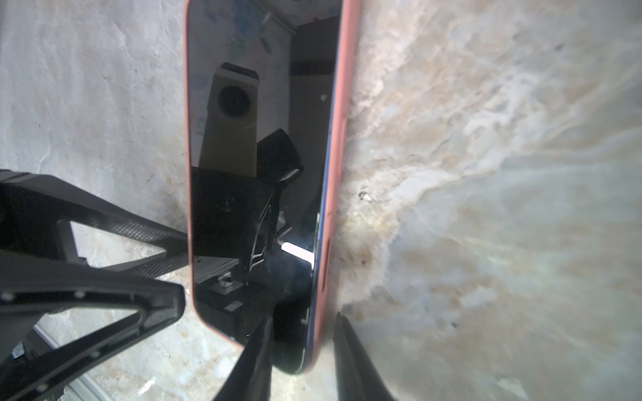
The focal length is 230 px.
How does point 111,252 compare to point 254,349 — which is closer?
point 254,349

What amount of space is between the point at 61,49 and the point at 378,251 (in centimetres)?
24.0

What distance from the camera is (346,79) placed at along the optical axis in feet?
0.247

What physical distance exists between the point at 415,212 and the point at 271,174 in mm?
54

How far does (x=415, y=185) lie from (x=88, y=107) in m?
0.207

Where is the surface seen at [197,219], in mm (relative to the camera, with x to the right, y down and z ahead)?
(-51, 8, 108)

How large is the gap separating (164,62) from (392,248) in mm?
139

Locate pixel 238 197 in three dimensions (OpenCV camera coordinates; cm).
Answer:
(-2.8, -0.1, 9.6)

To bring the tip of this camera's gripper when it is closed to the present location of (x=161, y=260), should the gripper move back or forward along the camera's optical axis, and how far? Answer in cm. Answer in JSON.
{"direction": "forward", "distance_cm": 2.8}

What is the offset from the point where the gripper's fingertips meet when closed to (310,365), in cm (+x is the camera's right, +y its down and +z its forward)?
(0.4, 1.5, 0.2)

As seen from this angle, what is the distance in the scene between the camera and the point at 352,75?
79mm

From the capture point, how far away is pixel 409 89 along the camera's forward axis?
0.237 ft

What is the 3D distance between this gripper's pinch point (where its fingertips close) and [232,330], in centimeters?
3.8

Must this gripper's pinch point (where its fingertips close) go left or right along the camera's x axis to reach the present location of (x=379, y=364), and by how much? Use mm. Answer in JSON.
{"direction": "right", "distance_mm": 32}

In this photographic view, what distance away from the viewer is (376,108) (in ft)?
0.254

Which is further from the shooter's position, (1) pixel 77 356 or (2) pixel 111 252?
(2) pixel 111 252

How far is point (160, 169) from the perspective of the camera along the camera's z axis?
131 mm

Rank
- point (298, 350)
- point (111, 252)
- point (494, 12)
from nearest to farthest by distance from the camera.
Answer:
point (494, 12), point (298, 350), point (111, 252)

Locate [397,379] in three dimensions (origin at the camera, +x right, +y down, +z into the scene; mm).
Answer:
(38, 67, 90)

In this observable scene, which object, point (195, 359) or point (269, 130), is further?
point (195, 359)

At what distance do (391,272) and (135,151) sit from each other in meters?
0.156

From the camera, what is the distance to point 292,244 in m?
0.088

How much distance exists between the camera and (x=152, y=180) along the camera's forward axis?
0.446ft

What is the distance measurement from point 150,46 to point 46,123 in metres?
0.147

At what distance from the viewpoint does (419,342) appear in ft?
0.275

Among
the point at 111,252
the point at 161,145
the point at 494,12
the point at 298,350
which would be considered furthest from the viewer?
the point at 111,252

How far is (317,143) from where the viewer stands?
0.078m
